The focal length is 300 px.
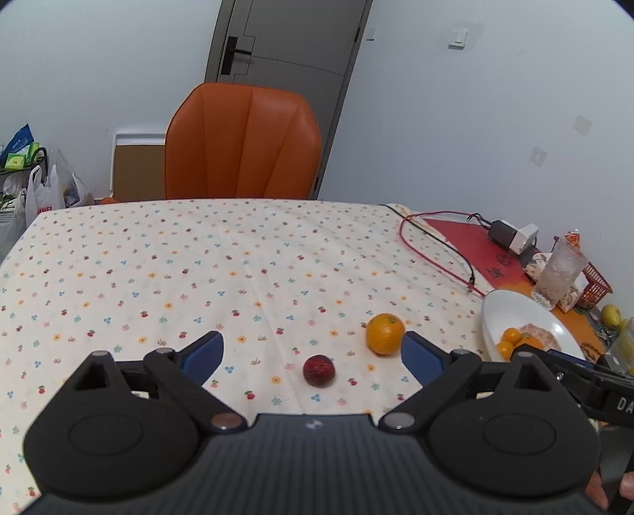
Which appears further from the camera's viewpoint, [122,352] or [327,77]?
[327,77]

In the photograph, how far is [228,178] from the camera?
0.92 meters

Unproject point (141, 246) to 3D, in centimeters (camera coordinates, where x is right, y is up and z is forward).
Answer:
(-21.1, 2.3, 31.8)

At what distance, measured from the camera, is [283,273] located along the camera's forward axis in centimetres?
34.2

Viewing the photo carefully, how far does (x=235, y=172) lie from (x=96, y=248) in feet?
2.26

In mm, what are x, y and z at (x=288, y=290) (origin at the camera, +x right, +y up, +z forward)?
(-27, -28, 321)

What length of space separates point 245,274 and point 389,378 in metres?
0.19

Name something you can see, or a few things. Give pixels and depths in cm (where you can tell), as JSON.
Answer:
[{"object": "patterned tablecloth", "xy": [198, 257], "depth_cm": 32.8}, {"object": "orange chair", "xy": [243, 144], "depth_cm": 88.6}, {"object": "small dark red fruit", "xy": [319, 370], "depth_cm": 22.6}, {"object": "red basket", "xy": [594, 285]}]

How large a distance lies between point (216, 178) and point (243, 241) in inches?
24.37

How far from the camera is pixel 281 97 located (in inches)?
33.78

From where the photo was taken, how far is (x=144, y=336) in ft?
0.73

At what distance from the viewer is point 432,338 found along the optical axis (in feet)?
1.01

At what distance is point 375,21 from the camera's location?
132.0 cm

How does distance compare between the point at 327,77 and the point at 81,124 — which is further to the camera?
the point at 327,77

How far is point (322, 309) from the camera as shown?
310 millimetres

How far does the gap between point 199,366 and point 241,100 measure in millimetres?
932

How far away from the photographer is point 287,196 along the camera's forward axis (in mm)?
931

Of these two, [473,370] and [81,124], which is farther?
[81,124]
